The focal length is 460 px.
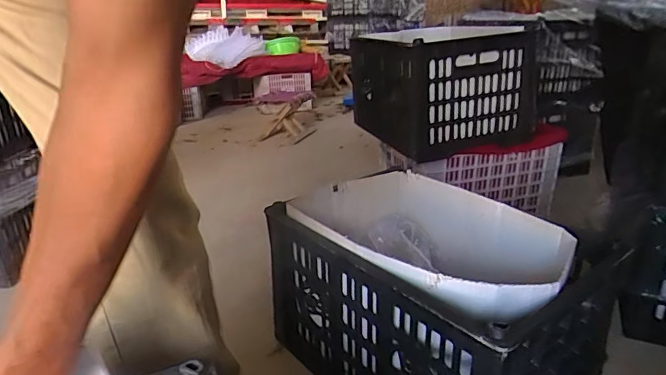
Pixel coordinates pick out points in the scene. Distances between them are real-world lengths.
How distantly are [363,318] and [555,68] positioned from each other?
50.43 inches

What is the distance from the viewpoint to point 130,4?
0.26 meters

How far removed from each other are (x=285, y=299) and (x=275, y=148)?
5.084 feet

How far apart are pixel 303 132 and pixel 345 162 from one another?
0.30 metres

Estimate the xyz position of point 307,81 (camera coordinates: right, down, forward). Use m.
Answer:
(-0.159, -0.658, 2.846)

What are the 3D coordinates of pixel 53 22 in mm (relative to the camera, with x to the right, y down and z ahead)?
(-243, -143, 398)

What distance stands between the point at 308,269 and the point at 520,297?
0.35m

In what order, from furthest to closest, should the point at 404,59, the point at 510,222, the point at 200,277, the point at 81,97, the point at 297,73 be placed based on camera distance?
the point at 297,73 → the point at 404,59 → the point at 510,222 → the point at 200,277 → the point at 81,97

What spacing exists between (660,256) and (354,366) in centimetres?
59.1

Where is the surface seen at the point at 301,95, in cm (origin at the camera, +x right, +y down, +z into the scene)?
(-15.4, -44.9, 223.8)

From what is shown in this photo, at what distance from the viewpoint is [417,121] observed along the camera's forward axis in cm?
111.4

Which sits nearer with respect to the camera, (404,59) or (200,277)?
(200,277)

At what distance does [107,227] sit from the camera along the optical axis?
12.32 inches

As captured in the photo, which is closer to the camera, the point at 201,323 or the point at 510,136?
the point at 201,323

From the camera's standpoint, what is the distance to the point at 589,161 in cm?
162.6

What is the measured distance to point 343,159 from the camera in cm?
216.1

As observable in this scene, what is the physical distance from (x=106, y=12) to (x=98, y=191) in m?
0.12

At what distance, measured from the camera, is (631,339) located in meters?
0.92

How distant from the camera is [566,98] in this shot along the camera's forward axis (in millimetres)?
1559

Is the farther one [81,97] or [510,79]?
[510,79]

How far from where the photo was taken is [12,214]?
45.44 inches

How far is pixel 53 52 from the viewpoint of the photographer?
1.316 ft

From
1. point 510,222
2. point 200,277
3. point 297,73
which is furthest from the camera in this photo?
point 297,73
